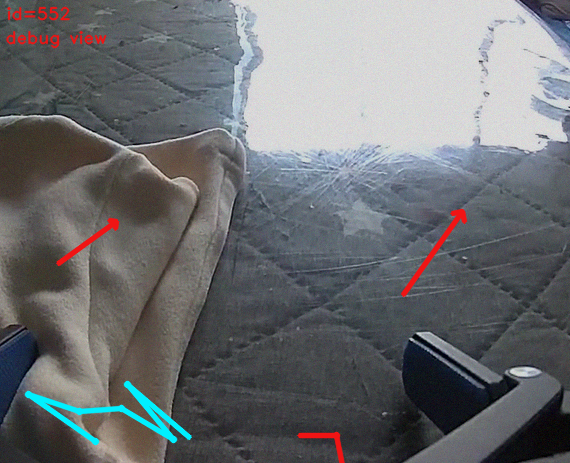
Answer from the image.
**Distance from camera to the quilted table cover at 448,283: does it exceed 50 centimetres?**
no

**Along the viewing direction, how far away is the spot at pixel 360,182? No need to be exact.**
25 centimetres

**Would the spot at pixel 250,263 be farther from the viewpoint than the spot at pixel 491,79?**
no

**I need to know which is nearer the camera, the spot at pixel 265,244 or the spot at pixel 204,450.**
the spot at pixel 204,450

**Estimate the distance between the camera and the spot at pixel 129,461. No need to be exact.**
13 centimetres

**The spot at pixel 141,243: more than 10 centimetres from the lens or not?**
yes

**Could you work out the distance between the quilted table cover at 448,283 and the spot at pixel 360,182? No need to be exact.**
7 centimetres

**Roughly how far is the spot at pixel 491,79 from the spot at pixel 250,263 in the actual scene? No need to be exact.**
24 centimetres

